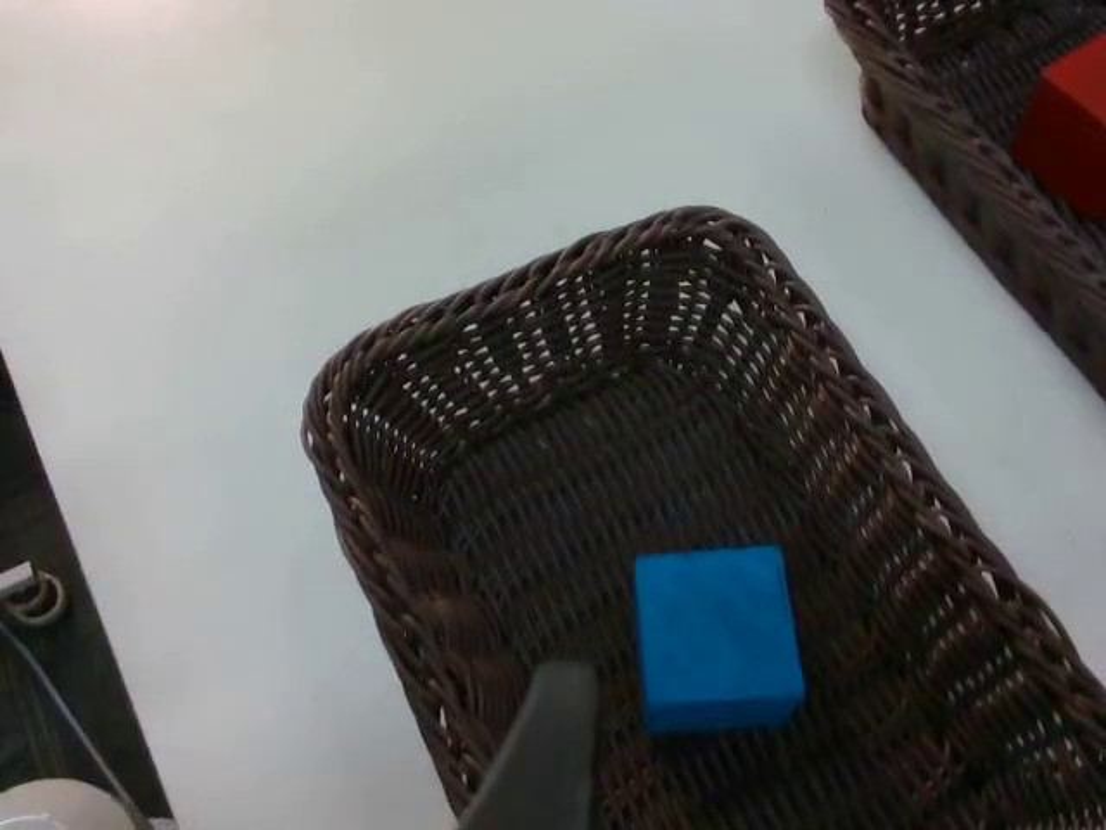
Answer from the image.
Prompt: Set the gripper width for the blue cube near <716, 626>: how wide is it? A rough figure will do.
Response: 0.05 m

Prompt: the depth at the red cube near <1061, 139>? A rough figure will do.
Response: 0.44 m

